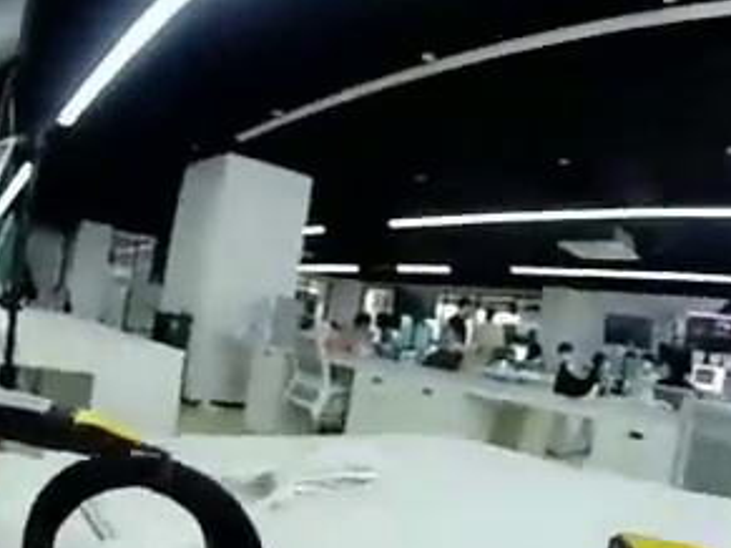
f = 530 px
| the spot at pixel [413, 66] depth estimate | 10.8 ft. |
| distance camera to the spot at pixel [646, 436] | 6.2 ft. |
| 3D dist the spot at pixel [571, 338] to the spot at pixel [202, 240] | 12.0 ft. |
